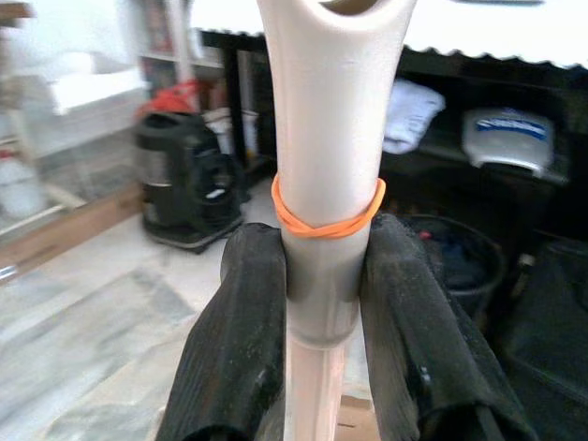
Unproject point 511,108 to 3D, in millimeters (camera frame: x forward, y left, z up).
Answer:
(943, -545, 282)

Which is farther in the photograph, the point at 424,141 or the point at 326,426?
the point at 424,141

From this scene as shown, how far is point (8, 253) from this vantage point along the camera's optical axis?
1.155 meters

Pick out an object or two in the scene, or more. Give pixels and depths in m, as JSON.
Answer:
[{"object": "cream broom handle", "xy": [327, 137], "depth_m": 0.065}]

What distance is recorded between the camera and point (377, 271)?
0.250 feet

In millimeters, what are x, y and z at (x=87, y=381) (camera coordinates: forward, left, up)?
(910, 498, -389)

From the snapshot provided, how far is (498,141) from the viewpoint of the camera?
0.855 m

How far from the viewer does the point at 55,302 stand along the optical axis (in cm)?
110.5

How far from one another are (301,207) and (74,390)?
105.1 cm

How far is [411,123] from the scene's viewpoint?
92.1cm

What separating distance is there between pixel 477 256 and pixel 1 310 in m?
1.300

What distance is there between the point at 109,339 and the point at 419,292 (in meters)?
1.108

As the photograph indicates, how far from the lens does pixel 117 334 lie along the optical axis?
3.328 feet

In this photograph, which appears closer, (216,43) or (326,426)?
(326,426)

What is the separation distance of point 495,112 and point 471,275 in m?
0.411

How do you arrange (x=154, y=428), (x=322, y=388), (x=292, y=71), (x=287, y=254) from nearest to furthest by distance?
1. (x=292, y=71)
2. (x=287, y=254)
3. (x=322, y=388)
4. (x=154, y=428)

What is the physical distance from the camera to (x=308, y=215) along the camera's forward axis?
0.244 feet

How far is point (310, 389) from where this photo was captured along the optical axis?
12.2 cm
